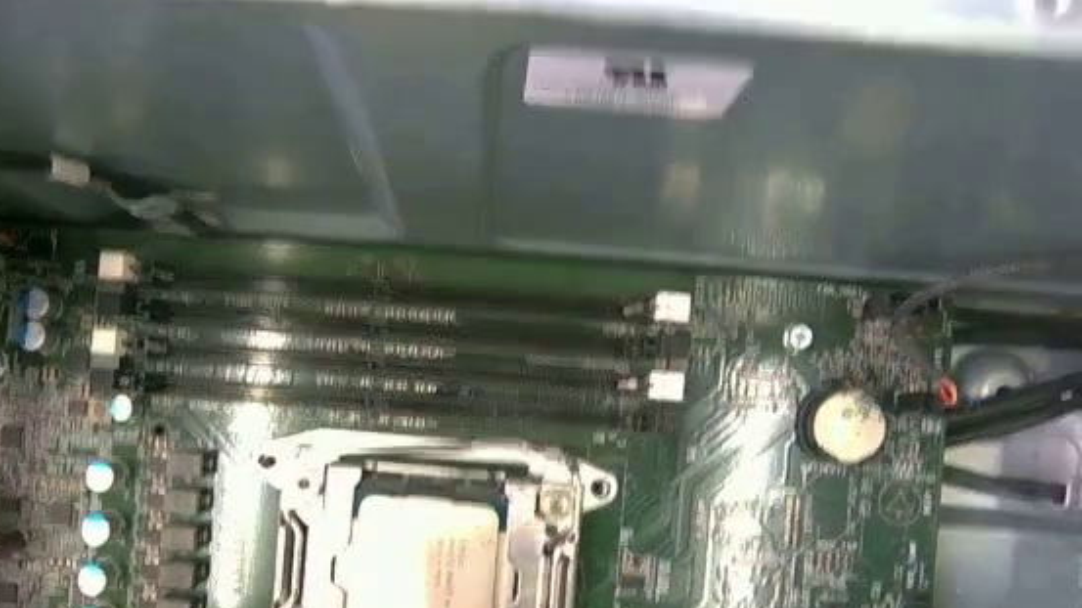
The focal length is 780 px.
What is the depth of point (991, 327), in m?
0.232
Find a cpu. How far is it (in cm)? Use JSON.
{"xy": [421, 573], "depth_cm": 21.3}
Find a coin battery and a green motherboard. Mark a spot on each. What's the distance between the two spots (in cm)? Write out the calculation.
Coin battery: at (846, 423), depth ≈ 21.3 cm
Green motherboard: at (750, 540), depth ≈ 21.9 cm
Difference across the image ≈ 4.1 cm
Depth difference = 21.9 − 21.3 = 0.6 cm
Distance = √(difference across the image² + depth difference²) = √(4.1² + 0.6²) = 4.1 cm
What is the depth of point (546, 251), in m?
0.216
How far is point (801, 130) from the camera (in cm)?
12.0
